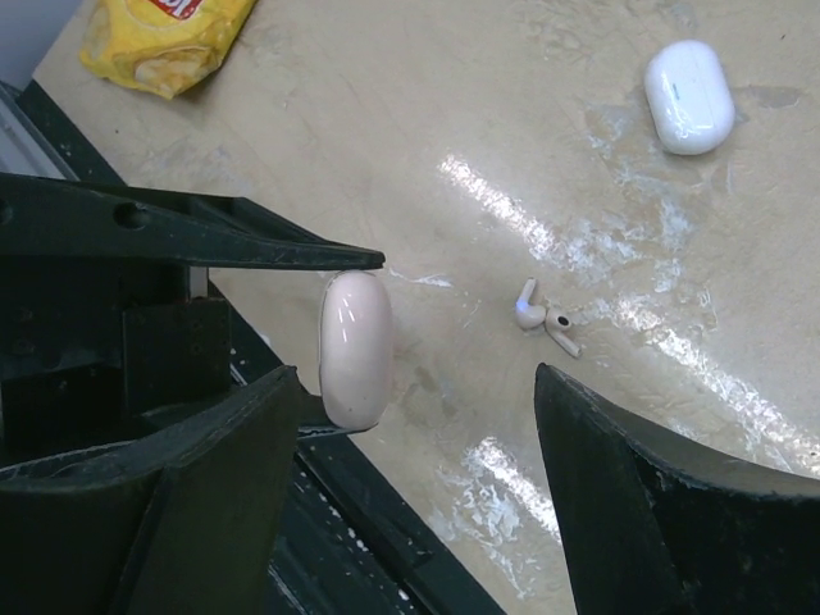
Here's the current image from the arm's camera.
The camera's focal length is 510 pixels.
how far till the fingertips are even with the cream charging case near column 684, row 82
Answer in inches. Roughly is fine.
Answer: 8 in.
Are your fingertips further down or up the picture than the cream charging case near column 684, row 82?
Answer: Down.
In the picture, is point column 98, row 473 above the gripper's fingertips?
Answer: No.
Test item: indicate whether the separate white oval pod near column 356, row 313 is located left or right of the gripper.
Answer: Left.
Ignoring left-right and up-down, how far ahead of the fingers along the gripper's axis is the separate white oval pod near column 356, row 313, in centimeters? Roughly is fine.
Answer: 2 cm.
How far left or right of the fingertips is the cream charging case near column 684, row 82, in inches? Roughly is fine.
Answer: Right: 6 in.
